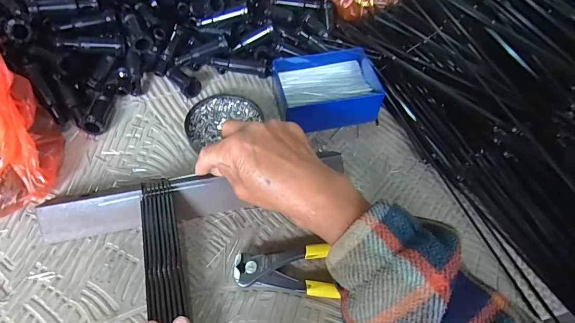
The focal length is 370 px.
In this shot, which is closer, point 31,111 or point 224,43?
point 31,111

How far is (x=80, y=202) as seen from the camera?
1.065 ft

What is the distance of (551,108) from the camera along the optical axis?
344mm

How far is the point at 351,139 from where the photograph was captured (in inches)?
16.11

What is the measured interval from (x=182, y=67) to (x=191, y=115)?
0.276ft

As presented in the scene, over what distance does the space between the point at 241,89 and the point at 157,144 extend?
12.2cm

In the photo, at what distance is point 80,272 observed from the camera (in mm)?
316

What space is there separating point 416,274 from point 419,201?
0.143m

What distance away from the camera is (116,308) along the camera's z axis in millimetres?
300

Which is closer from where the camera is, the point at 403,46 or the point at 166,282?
the point at 166,282

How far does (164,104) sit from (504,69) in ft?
1.232

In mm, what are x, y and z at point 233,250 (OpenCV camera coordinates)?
(-49, 81, 330)

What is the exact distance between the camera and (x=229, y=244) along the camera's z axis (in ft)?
1.095

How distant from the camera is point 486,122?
1.222 feet

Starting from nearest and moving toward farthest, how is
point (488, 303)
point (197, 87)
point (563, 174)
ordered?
1. point (488, 303)
2. point (563, 174)
3. point (197, 87)

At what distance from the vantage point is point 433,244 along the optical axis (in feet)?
0.810

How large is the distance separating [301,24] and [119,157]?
27.8 centimetres

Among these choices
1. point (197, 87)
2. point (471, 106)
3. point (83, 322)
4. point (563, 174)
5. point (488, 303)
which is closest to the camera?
point (488, 303)

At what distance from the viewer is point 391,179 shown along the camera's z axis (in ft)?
1.251

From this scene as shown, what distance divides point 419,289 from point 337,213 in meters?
0.073

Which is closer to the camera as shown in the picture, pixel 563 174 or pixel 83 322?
pixel 83 322

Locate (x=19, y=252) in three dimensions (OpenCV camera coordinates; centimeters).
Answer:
(-23.8, 8.1, 32.4)

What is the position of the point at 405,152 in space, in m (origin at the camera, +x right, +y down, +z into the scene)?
(0.130, -0.009, 0.403)
